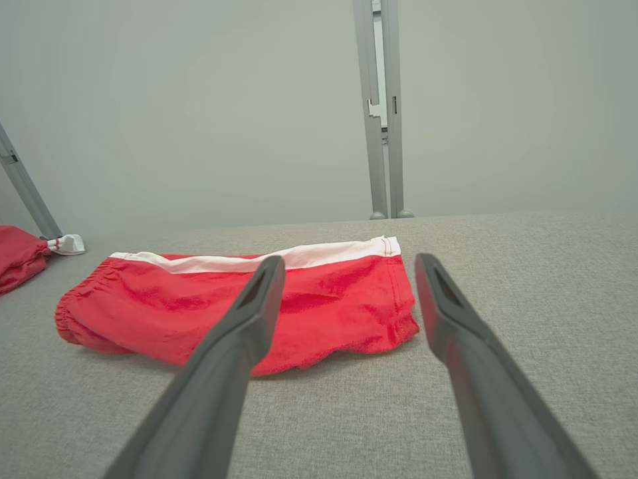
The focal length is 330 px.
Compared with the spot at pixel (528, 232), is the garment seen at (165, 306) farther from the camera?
no

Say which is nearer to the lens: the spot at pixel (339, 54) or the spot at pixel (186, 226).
the spot at pixel (339, 54)

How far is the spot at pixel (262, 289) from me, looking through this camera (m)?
0.093 m

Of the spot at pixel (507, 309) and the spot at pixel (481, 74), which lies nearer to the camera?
the spot at pixel (507, 309)

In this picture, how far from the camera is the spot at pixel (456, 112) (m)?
0.676 m

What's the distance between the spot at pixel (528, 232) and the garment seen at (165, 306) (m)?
0.413 m

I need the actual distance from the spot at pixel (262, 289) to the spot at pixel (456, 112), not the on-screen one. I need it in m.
0.718 m

